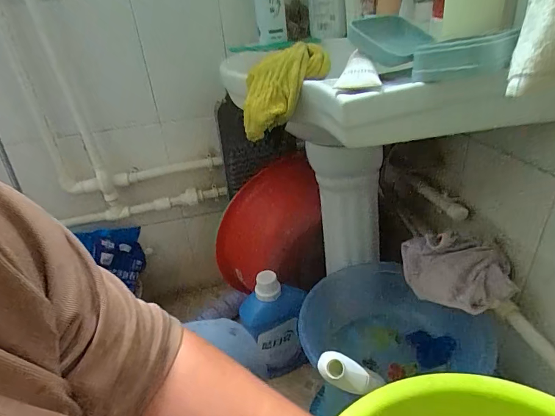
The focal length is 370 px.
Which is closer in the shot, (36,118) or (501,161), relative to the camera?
(501,161)

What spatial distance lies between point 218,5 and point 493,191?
2.416ft

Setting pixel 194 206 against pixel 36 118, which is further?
pixel 194 206

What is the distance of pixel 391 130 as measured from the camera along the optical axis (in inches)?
17.48

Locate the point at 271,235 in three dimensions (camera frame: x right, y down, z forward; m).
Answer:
(-0.016, 0.070, 0.924)

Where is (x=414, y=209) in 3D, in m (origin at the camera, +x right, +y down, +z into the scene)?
(0.308, 0.003, 0.827)

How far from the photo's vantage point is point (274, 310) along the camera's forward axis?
869 millimetres

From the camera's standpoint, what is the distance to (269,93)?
0.49m

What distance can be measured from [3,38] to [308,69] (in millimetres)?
706

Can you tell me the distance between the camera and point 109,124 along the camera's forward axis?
92.2cm

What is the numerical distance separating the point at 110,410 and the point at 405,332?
612 millimetres

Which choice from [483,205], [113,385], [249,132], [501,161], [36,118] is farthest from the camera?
[36,118]

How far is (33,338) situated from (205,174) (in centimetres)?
82.9

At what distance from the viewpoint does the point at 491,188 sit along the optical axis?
68.4 cm

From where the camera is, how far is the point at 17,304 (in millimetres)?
205

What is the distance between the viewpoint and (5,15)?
2.504 feet

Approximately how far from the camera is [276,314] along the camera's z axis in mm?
874

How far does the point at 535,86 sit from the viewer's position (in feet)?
1.07

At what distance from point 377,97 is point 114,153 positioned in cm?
75.1

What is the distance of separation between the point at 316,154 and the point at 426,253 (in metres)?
0.28

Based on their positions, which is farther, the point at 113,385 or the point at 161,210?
the point at 161,210

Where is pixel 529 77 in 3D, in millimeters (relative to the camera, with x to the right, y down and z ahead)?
(213, -110, 310)

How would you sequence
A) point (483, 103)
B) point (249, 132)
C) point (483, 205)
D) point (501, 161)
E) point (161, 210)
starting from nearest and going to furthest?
point (483, 103) → point (249, 132) → point (501, 161) → point (483, 205) → point (161, 210)
